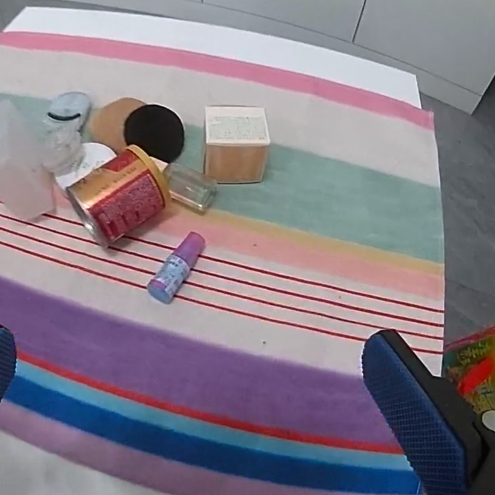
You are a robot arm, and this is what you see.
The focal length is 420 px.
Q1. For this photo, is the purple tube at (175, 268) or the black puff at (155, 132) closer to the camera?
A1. It's the purple tube.

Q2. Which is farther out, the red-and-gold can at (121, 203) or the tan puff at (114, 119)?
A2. The tan puff is further away.

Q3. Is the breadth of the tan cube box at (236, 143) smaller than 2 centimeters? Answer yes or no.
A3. No.

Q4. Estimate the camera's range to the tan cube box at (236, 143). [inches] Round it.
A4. The depth is 13 inches.

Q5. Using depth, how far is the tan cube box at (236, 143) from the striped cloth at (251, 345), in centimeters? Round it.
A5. approx 15 centimeters

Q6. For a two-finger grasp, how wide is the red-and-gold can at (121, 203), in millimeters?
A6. My estimate is 67 millimeters.

